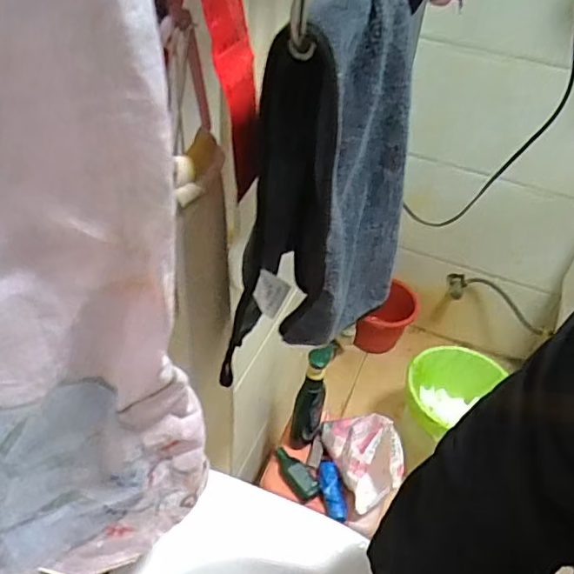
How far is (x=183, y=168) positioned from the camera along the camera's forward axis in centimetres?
36.1

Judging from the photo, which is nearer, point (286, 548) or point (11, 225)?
point (11, 225)

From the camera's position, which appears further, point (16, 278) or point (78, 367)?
point (78, 367)

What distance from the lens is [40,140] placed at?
0.752 feet

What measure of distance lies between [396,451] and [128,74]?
37.75 inches

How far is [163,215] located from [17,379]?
121 mm

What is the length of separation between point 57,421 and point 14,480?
0.04 m

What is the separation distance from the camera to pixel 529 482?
0.32m

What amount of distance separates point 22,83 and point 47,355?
13.3 centimetres

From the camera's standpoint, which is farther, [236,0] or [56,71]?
[236,0]

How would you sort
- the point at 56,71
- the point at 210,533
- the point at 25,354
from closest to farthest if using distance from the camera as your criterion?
the point at 56,71 < the point at 25,354 < the point at 210,533

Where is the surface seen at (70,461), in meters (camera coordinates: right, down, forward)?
(-0.131, 0.106, 0.345)

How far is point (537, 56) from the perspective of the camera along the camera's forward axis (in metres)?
1.25

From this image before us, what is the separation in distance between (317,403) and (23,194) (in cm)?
94.2

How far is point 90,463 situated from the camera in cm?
35.5

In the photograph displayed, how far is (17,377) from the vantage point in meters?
0.29

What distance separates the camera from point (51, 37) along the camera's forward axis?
203 millimetres

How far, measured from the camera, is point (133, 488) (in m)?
0.38

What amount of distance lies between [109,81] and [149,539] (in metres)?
0.33

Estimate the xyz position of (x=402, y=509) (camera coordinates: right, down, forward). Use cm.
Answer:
(8.5, 16.4, 41.8)

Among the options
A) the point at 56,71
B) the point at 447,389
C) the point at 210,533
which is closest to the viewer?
the point at 56,71

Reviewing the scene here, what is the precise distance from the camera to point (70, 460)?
0.34 m

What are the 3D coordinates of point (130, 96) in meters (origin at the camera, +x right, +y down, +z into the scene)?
(-0.060, -0.073, 0.217)
